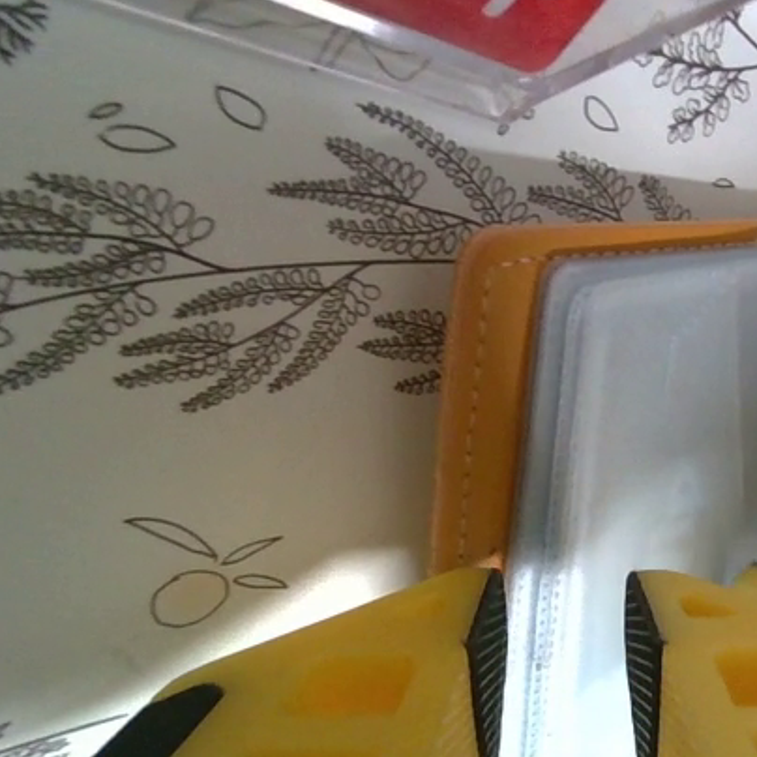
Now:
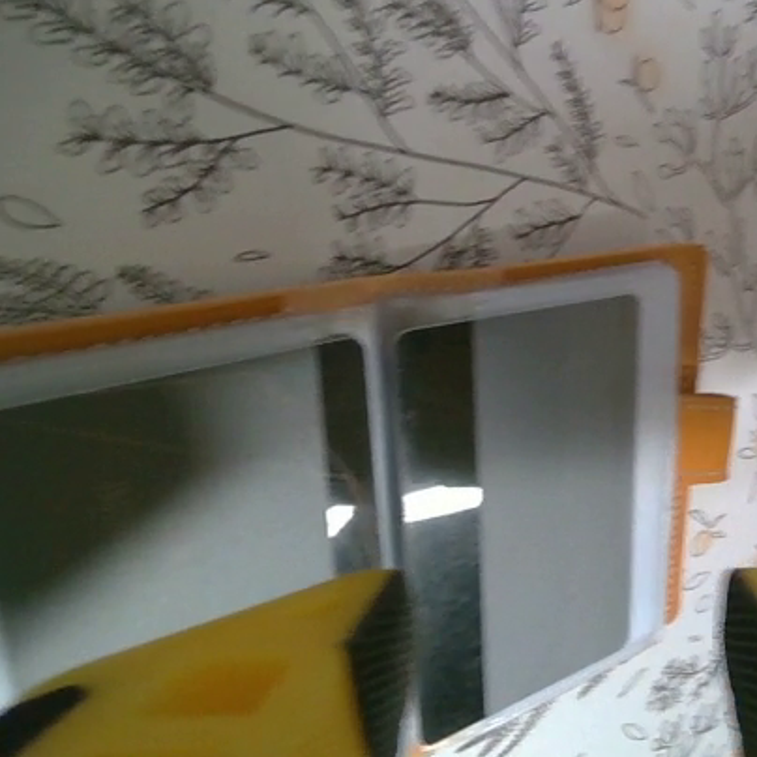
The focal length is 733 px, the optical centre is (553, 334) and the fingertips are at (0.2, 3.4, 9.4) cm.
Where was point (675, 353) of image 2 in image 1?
out of view
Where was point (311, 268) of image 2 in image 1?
[756, 203]
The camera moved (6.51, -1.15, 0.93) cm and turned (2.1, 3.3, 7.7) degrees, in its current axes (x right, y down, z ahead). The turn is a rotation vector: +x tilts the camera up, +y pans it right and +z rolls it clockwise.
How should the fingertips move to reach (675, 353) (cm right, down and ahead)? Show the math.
Same point in image 1: out of view, so can't triangulate
Depth by eye ≈ 17.0 cm
Right of the camera = (x − centre x) × depth / focal length = (675 − 553) × 17.0 / 733 = 2.8 cm
Down from the camera = (y − centre y) × depth / focal length = (353 − 334) × 17.0 / 733 = 0.4 cm
From the fingertips = (right, down, depth) − fingertips = (2.8, 0.4, 17.0) − (0.2, 3.4, 9.4) = (2.6, -3.0, 7.6) cm
Between the fingers? no
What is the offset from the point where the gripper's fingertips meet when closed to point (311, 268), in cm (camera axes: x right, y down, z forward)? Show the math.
Same point in image 1: (756, 203)
Lens distortion: small
Without the rotation = (756, 203) rotated by (-2.1, -3.3, -7.7) degrees = (693, 209)
Disparity in x = 693 − 311 = 382 px
Pixels from centre = 693 − 553 = 140 px
Depth = (focal length × move right − pixels from centre × move ahead) / disparity = (733 × 6.51 − 140 × 0.93) / 382 = (4771.83 − 130.2) / 382 = 4641.63 / 382 = 12.2 cm
Right of the camera = (x − centre x) × depth / focal length = (311 − 553) × 12.2 / 733 = -4.0 cm
Down from the camera = (y − centre y) × depth / focal length = (268 − 334) × 12.2 / 733 = -1.1 cm
From the fingertips = (right, down, depth) − fingertips = (-4.0, -1.1, 12.2) − (0.2, 3.4, 9.4) = (-4.2, -4.5, 2.8) cm
Between the fingers? no
